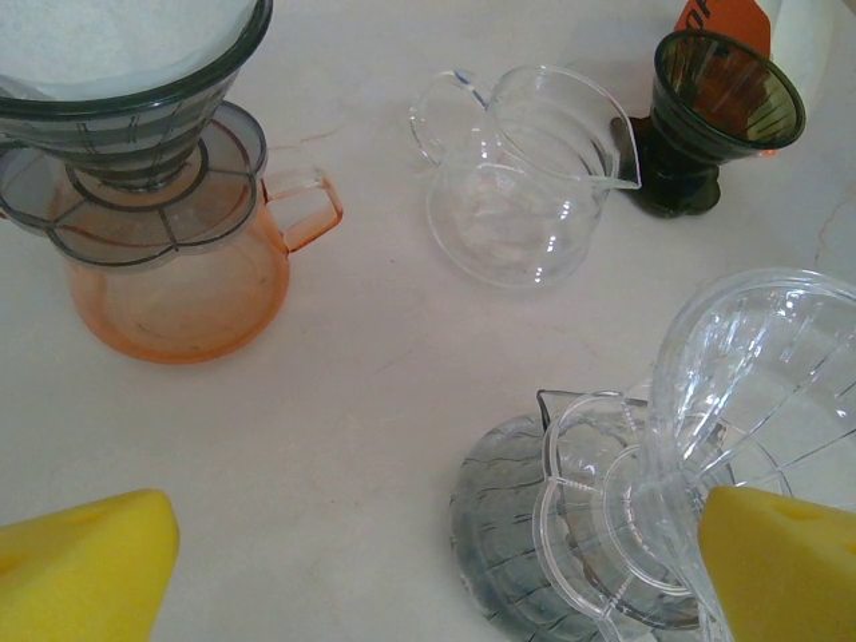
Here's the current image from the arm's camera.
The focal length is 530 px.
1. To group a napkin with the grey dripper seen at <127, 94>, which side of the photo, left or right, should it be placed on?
Left
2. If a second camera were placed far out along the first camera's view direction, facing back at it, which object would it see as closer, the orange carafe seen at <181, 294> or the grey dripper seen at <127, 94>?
The orange carafe
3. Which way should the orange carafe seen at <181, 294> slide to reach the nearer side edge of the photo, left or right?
Left
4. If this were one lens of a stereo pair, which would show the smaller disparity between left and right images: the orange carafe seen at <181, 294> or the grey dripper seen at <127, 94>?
The orange carafe
